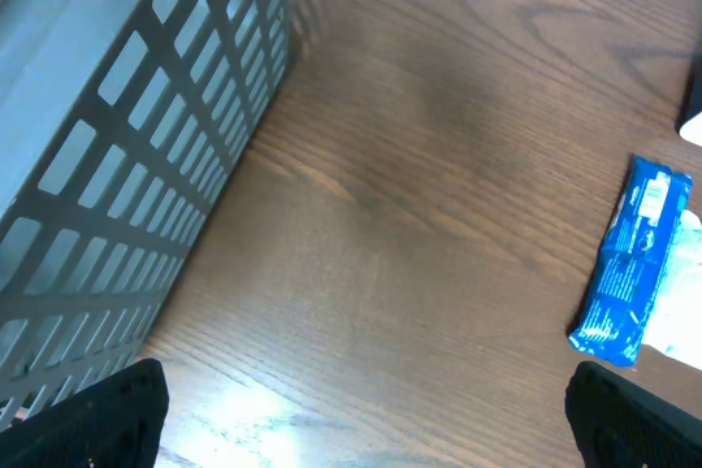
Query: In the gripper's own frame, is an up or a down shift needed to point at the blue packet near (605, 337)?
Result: down
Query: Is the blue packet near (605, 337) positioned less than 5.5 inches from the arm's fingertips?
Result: no
